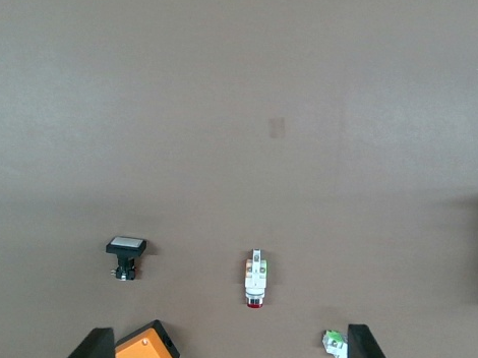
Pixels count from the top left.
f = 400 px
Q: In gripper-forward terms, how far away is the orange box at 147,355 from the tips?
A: About 366 mm.
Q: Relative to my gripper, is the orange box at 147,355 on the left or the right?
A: Looks like left.
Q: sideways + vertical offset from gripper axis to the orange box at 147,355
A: Move 144 mm to the left and 206 mm down.
